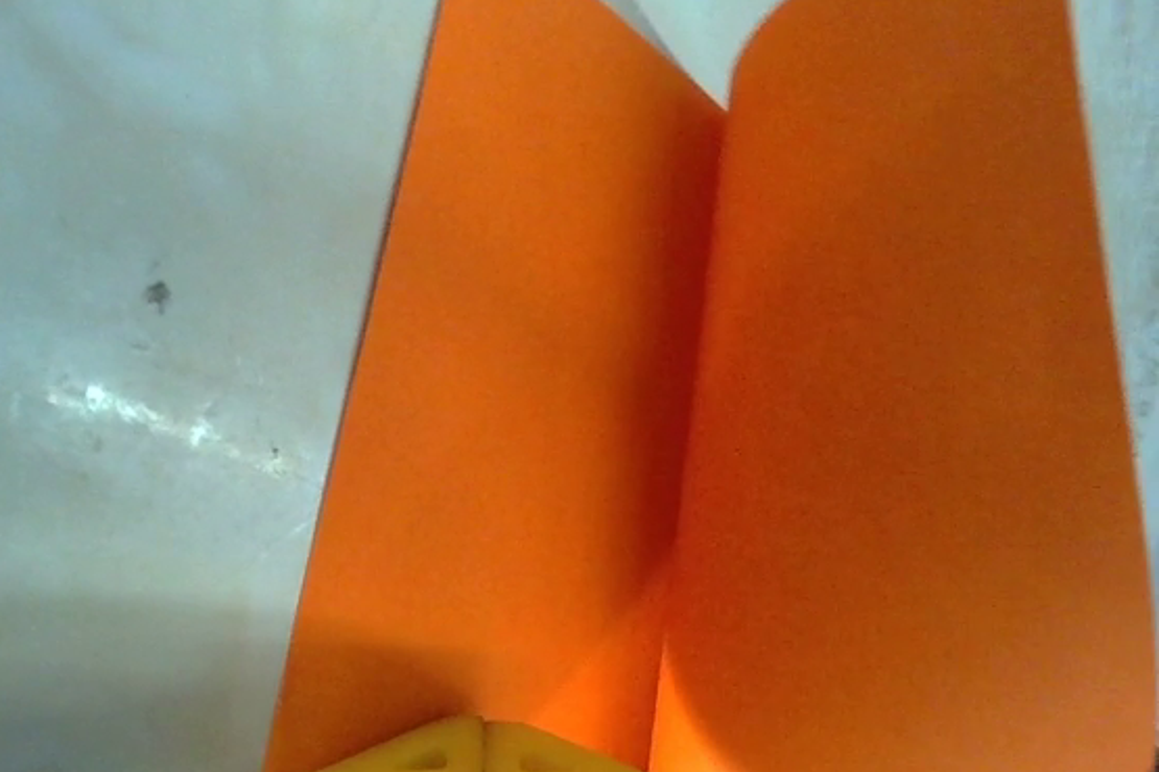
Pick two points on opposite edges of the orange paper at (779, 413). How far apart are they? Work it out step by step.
Physical span ~ 6.5 cm
Endpoints: (370, 320), (1136, 494)
Apparent span = sqrt((1136 - 370)**2 + (494 - 320)**2) = 786 px
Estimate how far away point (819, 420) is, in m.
0.08
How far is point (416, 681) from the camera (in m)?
0.09
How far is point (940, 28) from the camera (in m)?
0.07
